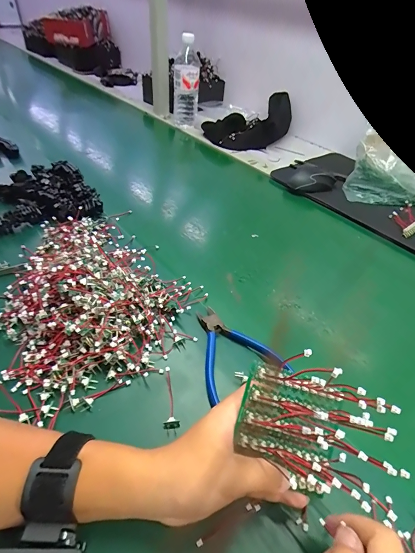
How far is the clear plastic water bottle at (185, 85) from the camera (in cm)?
91.4
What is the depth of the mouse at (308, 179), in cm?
71.7
